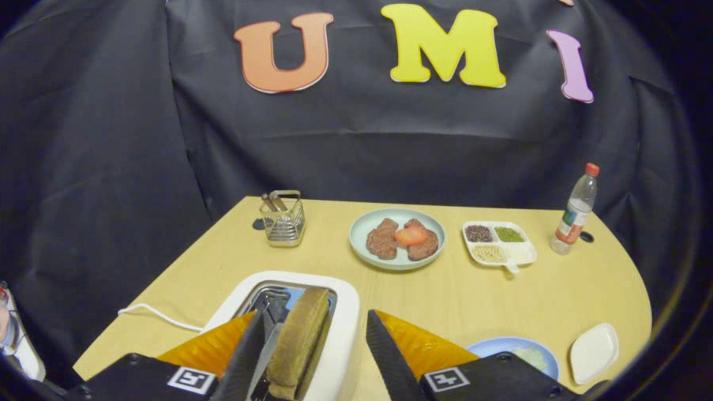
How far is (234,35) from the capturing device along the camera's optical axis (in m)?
0.57

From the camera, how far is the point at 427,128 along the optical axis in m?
0.69

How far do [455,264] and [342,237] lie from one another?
0.834 ft

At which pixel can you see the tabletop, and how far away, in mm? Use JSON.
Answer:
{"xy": [482, 294], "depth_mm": 382}

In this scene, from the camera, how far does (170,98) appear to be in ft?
1.98

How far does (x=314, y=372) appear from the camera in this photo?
127mm

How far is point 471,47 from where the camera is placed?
564 mm

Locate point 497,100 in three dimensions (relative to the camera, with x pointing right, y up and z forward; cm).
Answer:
(43.9, 34.4, 62.8)

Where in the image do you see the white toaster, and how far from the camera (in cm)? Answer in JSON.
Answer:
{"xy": [317, 388], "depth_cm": 11.4}

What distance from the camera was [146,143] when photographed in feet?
1.83

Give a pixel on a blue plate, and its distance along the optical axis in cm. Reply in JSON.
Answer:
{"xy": [500, 346], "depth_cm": 24.5}

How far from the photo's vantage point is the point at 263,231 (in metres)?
0.58

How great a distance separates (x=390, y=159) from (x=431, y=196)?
7.28 inches

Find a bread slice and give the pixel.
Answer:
(297, 345)

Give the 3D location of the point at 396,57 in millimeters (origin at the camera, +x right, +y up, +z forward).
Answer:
(131, 469, 614)

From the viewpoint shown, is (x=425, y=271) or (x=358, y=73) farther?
(x=358, y=73)

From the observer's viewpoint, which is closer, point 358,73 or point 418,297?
point 418,297

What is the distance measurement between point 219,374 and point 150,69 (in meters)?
0.91

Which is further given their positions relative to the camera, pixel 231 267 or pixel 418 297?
pixel 231 267

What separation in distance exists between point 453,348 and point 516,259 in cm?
44.8

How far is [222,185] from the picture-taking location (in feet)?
2.57
